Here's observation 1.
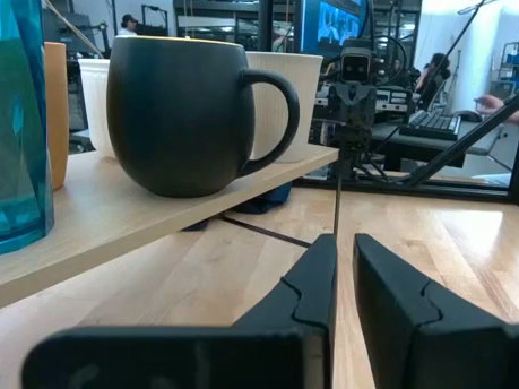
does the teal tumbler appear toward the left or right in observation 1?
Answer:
left
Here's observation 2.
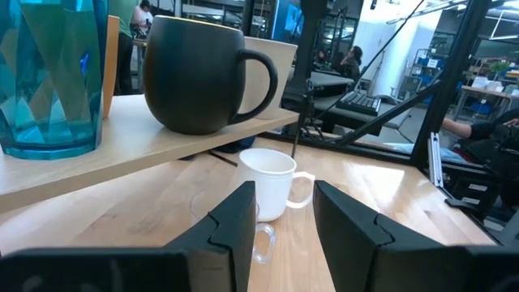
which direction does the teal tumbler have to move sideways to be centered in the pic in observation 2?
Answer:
right
